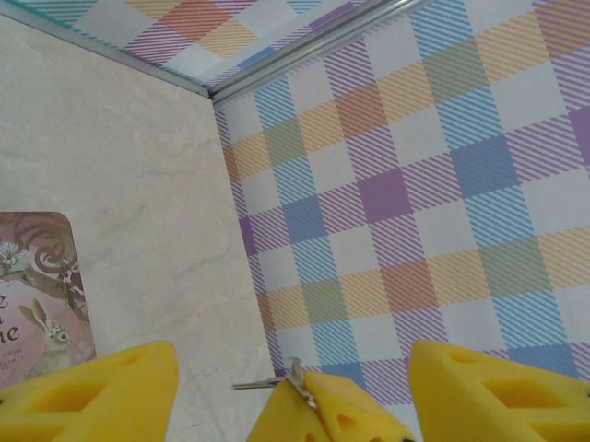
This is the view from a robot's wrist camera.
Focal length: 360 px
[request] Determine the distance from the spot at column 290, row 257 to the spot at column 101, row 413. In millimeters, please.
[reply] 734 mm
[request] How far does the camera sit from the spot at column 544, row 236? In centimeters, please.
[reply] 57.8 cm
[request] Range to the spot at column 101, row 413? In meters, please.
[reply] 0.058 m
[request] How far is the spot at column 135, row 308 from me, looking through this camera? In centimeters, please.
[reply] 50.2 cm
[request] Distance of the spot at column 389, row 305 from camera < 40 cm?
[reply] No
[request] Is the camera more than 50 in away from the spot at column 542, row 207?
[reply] No
